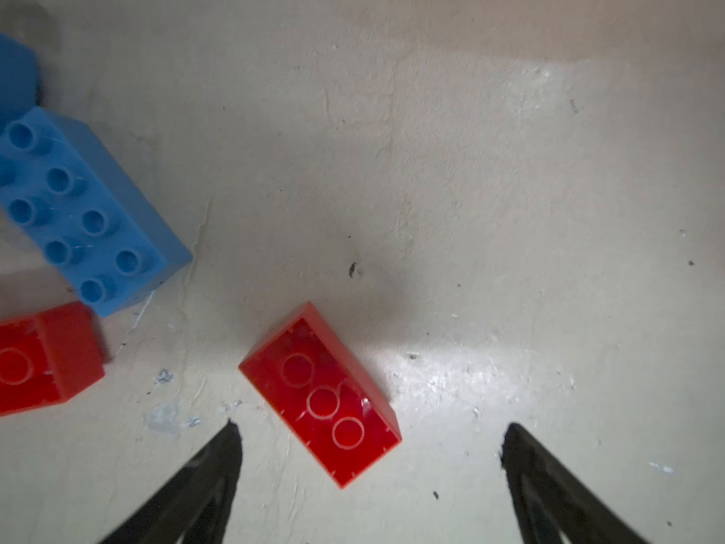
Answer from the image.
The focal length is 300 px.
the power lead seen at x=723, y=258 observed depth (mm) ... power lead not visible
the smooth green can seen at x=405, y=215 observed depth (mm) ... can't see any smooth green can
can see the upturned red lego ... yes
